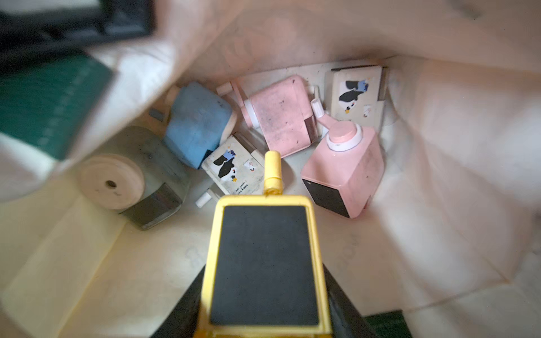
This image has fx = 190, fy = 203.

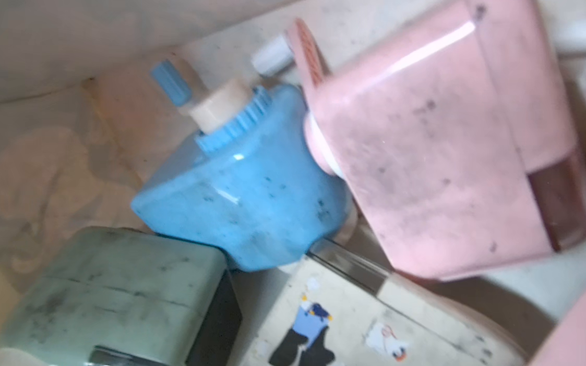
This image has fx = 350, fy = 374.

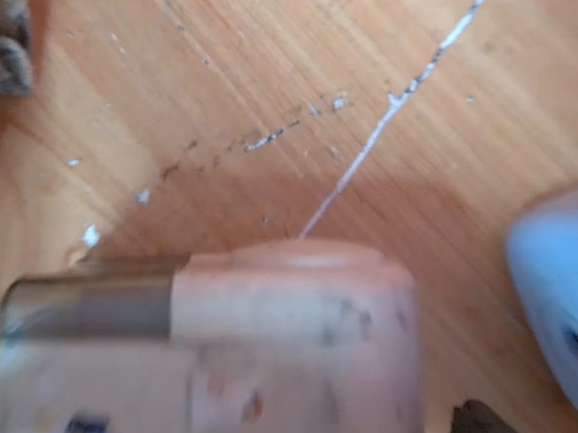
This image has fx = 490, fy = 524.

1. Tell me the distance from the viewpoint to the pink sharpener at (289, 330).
9.4 cm
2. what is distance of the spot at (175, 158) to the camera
14.1 cm
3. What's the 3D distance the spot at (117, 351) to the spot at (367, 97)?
9.7 cm
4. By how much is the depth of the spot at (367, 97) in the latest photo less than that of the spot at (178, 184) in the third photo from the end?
4.9 cm
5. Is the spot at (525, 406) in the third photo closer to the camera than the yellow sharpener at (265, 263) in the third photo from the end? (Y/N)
N
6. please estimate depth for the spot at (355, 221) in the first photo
19.3 cm
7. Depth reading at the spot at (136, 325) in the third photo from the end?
13.4 cm
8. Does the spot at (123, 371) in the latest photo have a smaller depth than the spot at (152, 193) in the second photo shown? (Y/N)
Y
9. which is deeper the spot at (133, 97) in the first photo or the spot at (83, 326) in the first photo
the spot at (83, 326) in the first photo
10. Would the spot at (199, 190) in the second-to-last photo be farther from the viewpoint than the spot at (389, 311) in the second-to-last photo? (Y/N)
Y
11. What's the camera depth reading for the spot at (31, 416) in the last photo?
8.8 cm
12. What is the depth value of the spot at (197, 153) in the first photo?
22.1 cm
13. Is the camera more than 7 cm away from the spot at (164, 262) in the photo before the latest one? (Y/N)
Y
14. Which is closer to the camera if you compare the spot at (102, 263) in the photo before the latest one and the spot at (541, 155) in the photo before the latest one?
the spot at (541, 155) in the photo before the latest one
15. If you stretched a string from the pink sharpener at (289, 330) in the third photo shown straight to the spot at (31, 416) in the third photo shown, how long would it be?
4.9 cm
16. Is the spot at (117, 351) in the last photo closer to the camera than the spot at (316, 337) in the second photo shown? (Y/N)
Y
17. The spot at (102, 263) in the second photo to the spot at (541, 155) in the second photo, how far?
18.3 cm
